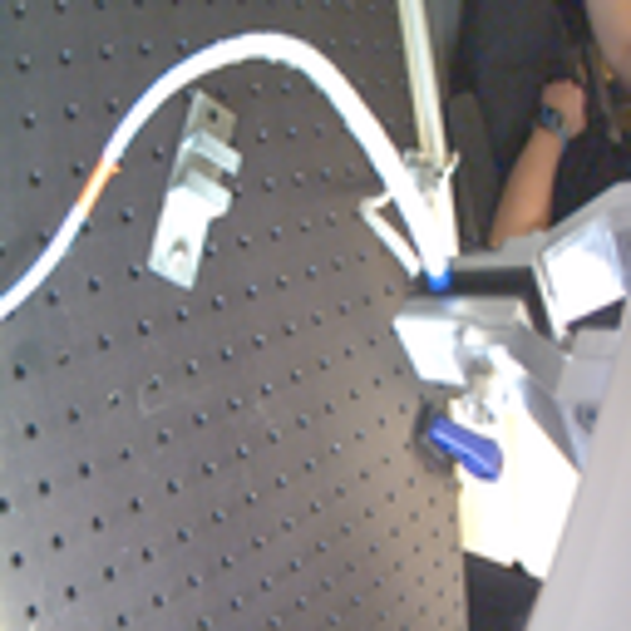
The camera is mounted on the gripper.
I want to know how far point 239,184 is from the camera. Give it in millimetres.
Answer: 329
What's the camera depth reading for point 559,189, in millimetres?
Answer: 701
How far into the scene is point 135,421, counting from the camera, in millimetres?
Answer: 286
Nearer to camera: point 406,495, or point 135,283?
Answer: point 135,283
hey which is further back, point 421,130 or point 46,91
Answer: point 421,130
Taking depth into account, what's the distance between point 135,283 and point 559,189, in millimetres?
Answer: 638
